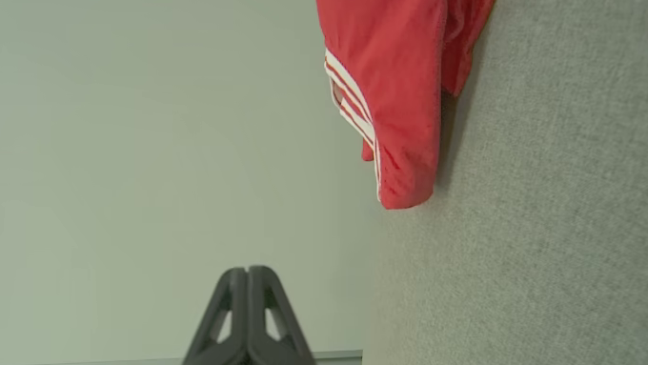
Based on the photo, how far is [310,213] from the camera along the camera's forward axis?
0.752 m

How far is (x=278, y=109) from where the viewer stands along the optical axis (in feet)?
2.231

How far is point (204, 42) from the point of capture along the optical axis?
0.628m

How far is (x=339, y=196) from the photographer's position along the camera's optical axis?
74.7 cm

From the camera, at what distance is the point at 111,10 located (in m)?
0.587

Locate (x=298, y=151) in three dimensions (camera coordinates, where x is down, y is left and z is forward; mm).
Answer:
(-46, 37, 709)

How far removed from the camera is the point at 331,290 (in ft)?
2.665

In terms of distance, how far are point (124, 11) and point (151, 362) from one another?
0.574m

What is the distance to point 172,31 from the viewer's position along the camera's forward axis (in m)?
0.613

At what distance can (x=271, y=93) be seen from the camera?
671 millimetres

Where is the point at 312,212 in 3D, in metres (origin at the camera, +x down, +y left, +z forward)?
(0.048, 0.018, 0.751)

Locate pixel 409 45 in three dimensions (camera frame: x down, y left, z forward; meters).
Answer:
(-0.062, -0.038, 0.235)

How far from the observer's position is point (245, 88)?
66.1 cm
